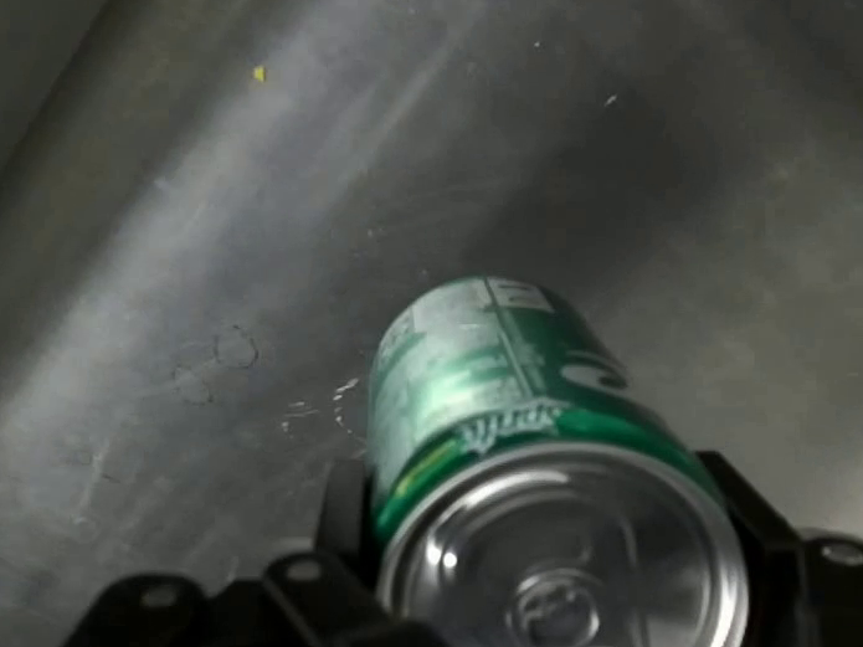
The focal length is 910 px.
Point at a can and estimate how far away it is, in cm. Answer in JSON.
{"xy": [554, 533], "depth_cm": 13.5}
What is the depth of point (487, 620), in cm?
14.0
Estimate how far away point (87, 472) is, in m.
0.351
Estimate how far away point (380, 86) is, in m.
0.274
